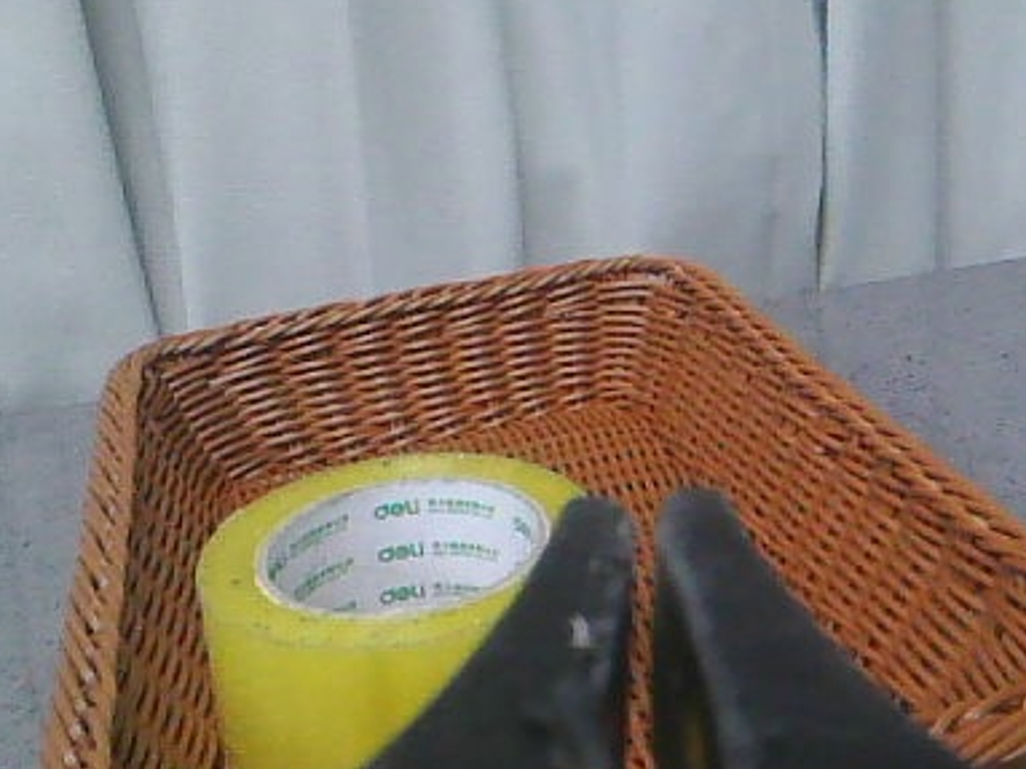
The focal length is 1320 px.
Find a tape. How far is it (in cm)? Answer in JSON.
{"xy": [349, 590], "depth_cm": 38.4}
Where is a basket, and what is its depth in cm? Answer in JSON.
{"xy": [617, 371], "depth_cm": 56.7}
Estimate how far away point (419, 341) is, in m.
0.546
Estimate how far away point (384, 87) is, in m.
0.632
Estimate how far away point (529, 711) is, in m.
0.076
